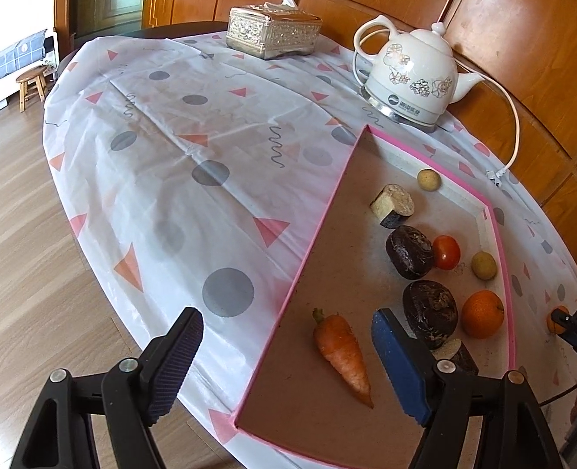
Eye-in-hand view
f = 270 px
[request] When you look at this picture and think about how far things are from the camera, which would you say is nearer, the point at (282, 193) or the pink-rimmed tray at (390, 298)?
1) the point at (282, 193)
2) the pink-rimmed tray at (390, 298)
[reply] 2
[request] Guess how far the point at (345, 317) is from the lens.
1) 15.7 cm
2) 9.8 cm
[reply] 1
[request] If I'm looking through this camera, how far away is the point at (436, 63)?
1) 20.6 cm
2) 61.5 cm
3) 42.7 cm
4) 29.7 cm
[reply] 4
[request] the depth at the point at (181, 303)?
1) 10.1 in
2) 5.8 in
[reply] 2
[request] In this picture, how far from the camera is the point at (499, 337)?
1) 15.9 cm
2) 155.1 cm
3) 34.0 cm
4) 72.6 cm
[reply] 1
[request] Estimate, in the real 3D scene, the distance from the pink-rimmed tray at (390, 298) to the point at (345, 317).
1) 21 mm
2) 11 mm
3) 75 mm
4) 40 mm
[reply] 4
